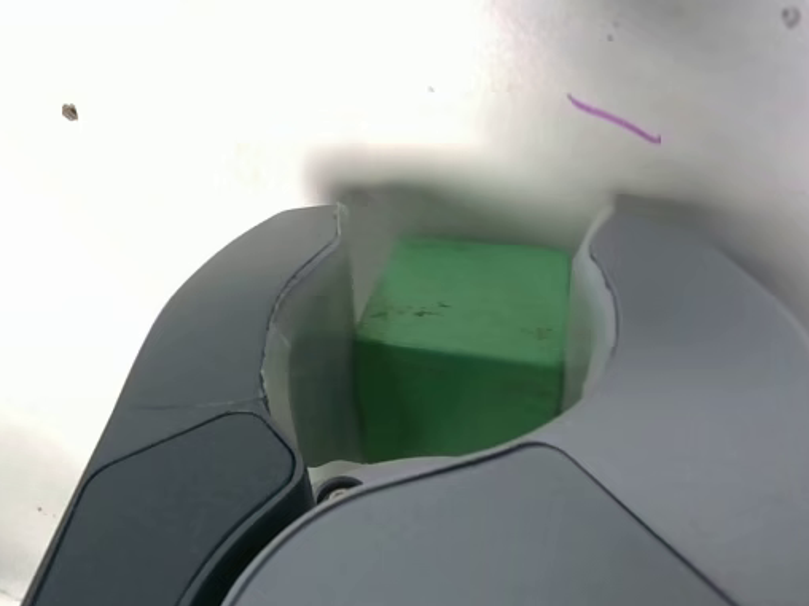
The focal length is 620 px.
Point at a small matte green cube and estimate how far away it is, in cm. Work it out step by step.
Location: (461, 330)
Opposite edges: (355, 348), (563, 359)
Span in the image = sqrt((563 - 355)^2 + (359 - 348)^2) = 208 px
Real span: about 3.9 cm
Distance = focal length * real span / span in the image = 620 * 3.9 / 208 = 11.6 cm
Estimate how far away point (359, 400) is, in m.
0.126
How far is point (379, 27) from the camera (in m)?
0.129
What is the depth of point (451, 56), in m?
0.128
